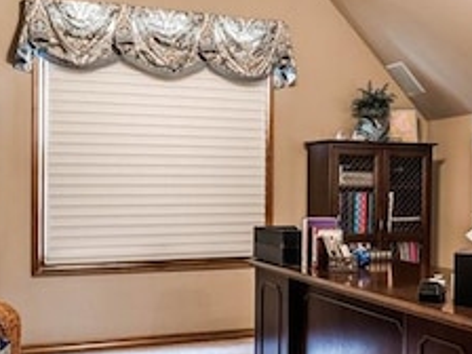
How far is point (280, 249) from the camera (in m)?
3.491
